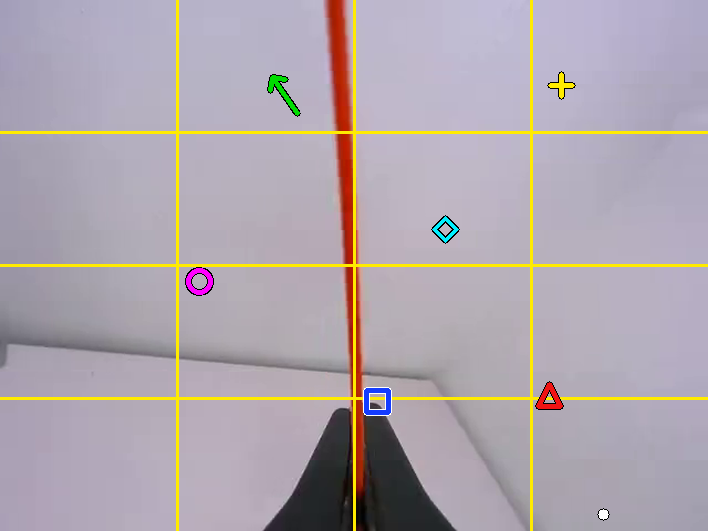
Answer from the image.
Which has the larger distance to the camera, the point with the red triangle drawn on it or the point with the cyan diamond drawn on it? The point with the red triangle drawn on it
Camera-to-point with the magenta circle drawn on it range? 52.8 cm
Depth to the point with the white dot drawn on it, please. 69.4 cm
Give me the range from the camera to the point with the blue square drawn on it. 78.6 cm
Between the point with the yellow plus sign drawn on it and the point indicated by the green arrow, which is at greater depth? The point with the yellow plus sign drawn on it
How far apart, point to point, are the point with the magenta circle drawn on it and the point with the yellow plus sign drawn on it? 53.7 cm
